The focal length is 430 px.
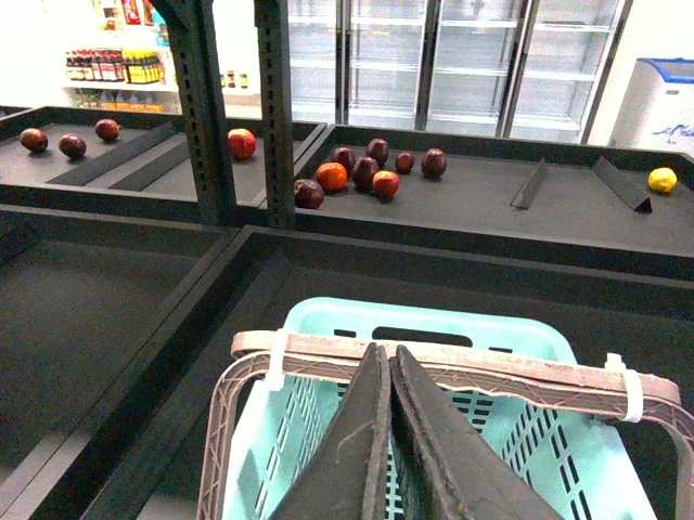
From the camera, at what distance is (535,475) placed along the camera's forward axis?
1.346ft

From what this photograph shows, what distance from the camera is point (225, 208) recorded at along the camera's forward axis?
36.23 inches

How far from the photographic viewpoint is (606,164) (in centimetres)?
142.2

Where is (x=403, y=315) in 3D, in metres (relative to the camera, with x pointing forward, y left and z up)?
(0.463, -0.061, -0.054)

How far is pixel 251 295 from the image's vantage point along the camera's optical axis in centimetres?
78.6

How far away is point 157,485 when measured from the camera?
49.1cm

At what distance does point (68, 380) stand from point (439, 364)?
0.618 metres

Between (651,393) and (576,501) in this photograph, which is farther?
(576,501)

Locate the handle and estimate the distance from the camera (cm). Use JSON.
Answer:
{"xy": [521, 379], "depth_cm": 24.3}

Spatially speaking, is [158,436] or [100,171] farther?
[100,171]

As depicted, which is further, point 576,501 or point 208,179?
point 208,179

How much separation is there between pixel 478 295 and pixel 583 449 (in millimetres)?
494

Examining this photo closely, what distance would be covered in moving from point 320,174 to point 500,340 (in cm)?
89.0

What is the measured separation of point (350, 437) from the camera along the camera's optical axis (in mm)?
69

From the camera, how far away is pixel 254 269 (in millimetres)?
865

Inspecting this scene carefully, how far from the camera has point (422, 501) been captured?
7.0cm

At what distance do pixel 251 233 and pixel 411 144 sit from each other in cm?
95.4

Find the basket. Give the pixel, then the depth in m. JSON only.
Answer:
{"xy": [434, 321], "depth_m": 0.462}

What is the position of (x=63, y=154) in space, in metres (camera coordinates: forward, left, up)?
(1.474, 0.973, 0.381)
